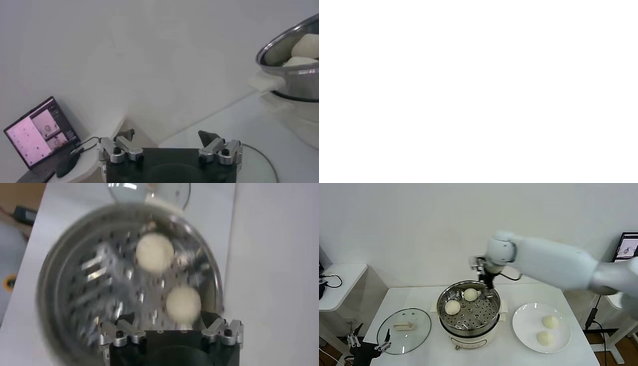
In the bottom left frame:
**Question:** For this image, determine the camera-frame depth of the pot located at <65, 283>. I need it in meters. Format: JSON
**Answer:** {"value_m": 0.287}

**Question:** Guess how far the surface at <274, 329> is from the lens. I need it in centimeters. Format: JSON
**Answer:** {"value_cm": 45.6}

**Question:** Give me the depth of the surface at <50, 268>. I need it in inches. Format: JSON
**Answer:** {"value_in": 9.2}

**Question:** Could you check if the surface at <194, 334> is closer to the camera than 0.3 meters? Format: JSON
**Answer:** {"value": true}

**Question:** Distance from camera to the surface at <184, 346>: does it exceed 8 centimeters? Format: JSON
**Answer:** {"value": true}

